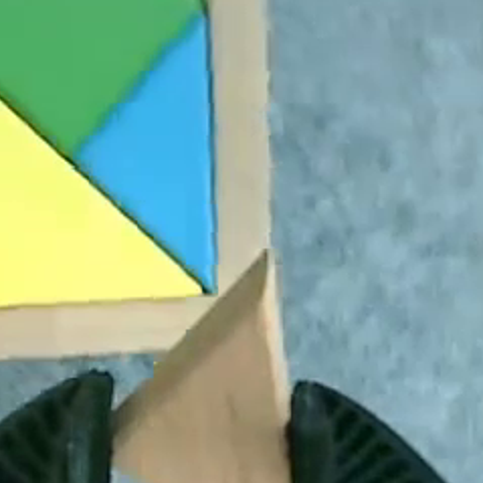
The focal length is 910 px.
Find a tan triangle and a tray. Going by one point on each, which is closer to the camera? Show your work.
Tan triangle: pixel (221, 397), depth ≈ 11.1 cm
Tray: pixel (231, 51), depth ≈ 15.9 cm
Comparison: 11.1 < 15.9
Answer: tan triangle
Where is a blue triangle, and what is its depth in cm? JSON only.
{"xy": [162, 154], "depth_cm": 15.9}
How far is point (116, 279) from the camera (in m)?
0.16
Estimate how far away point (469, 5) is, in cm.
17.5
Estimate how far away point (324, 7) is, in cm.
17.0
